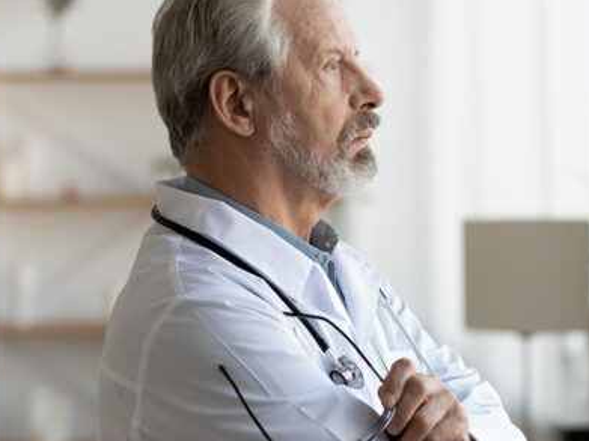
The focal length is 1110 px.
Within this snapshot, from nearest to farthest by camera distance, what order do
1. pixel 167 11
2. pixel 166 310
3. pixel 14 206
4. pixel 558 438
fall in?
1. pixel 166 310
2. pixel 167 11
3. pixel 558 438
4. pixel 14 206

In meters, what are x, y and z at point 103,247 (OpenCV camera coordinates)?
(-0.71, 0.10, 4.19)

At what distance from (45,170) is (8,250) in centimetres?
33

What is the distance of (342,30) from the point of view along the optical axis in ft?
4.71

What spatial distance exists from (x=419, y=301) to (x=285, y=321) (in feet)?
9.60

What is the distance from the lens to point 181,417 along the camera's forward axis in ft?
3.77

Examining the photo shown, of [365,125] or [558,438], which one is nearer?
[365,125]

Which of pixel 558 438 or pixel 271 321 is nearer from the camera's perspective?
pixel 271 321

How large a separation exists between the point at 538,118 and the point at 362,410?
2.09m

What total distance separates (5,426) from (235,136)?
122 inches

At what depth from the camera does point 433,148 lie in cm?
384

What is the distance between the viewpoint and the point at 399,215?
163 inches

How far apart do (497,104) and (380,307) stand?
1.84m

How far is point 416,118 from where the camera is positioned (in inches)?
162

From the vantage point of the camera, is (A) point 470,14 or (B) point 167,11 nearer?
(B) point 167,11

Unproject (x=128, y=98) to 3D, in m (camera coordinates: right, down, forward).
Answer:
(-0.62, -0.46, 4.17)

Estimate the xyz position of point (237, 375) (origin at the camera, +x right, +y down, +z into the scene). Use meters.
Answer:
(-0.06, 0.16, 1.14)

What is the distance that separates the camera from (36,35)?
4.18 m

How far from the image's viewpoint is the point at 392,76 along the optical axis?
13.5 feet

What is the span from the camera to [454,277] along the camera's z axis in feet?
11.8

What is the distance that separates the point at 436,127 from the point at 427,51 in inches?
15.0

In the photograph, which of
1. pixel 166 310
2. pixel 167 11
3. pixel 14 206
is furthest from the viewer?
pixel 14 206

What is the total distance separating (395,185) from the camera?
4.13m
